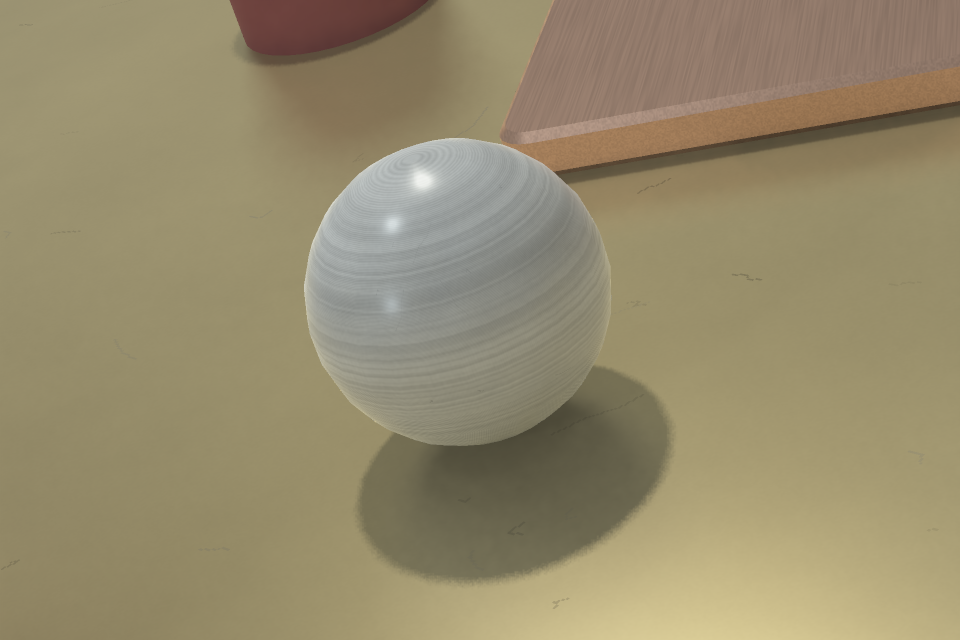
Input: Which of the two, the ball seen at column 458, row 292 or point column 73, row 149, is further from the camera?
Output: Point column 73, row 149
Input: Which of the two, point column 349, row 220 or point column 901, row 98, is further from the camera?
Output: Point column 901, row 98
Input: Which of the two, point column 455, row 407 or point column 294, row 308, is further from the camera?
Output: Point column 294, row 308
Input: Which of the two, point column 662, row 516 or point column 835, row 107, is further from the camera?
Output: Point column 835, row 107
